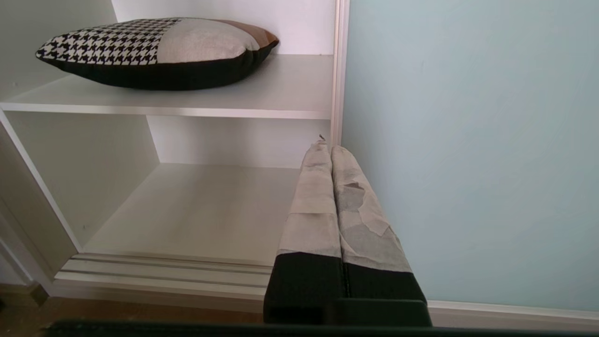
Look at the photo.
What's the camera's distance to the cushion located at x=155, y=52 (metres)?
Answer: 0.603 m
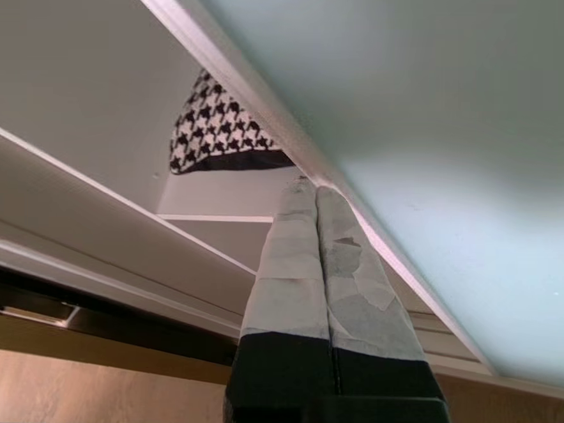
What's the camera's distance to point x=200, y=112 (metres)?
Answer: 0.445 m
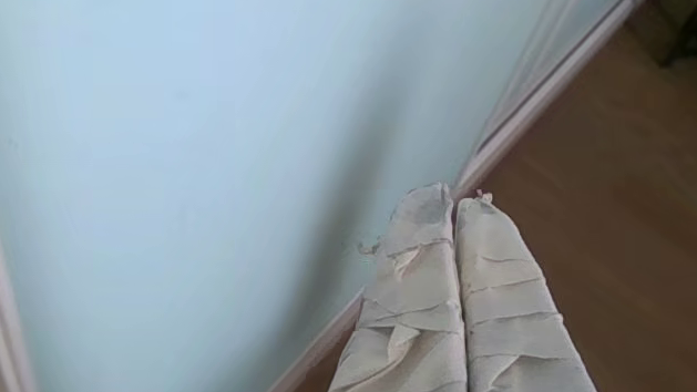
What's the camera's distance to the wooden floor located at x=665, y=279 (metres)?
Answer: 1.537 m
